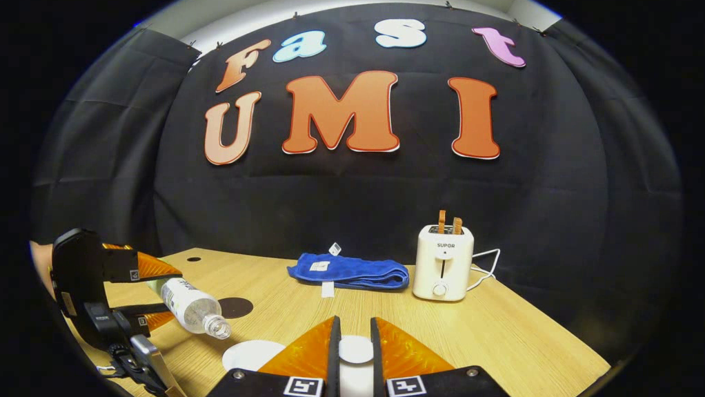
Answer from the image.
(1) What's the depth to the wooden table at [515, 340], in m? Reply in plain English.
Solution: The estimated depth of the wooden table at [515, 340] from the camera is 0.192 metres.
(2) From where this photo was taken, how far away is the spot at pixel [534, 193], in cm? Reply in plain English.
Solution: The camera is separated from the spot at pixel [534, 193] by 46.1 centimetres.
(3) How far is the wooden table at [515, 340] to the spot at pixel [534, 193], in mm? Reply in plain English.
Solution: The distance separating the wooden table at [515, 340] and the spot at pixel [534, 193] is roughly 455 millimetres.
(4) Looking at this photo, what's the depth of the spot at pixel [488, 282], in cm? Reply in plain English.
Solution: The spot at pixel [488, 282] has a depth from the camera of 42.7 centimetres.
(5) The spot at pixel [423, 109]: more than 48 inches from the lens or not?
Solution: Nope.
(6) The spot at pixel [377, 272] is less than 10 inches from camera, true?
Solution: Nope.
